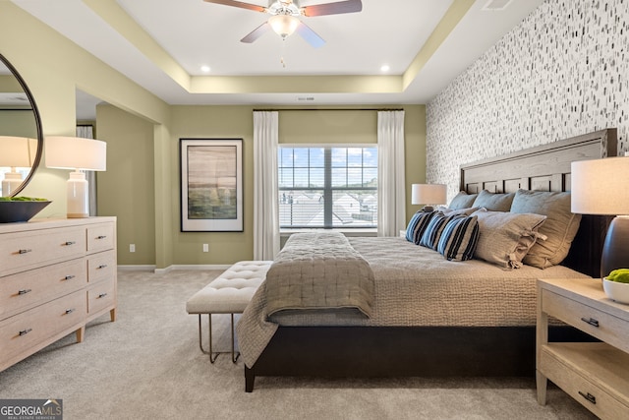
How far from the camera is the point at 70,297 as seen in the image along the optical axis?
7.59 feet

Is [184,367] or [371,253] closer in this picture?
[184,367]

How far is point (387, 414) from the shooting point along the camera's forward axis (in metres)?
1.59

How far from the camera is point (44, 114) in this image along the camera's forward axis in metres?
2.57

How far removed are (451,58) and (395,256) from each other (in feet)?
7.61

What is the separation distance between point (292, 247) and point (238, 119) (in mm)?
3134

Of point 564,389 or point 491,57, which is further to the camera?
point 491,57

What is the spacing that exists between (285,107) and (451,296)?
3913 mm

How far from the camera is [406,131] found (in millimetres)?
4914

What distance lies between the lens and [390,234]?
4785 mm

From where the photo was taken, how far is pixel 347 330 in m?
1.77

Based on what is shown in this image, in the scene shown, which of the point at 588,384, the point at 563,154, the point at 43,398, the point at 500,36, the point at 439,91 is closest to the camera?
the point at 588,384

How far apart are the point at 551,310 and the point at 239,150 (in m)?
4.29

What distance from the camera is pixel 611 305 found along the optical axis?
4.01ft

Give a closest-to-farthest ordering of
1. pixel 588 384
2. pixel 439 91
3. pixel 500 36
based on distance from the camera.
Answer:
pixel 588 384 < pixel 500 36 < pixel 439 91

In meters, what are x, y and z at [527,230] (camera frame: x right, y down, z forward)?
(1.27, 0.12, 1.90)

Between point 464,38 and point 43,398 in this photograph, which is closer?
point 43,398

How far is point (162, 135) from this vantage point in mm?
4641

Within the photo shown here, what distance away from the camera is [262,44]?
345 cm

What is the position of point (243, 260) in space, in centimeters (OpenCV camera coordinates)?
(-111, 78, 493)

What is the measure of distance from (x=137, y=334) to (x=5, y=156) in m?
1.62

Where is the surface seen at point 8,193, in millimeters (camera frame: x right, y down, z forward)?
(-2192, -120, 2275)

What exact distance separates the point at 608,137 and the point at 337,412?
2096 millimetres
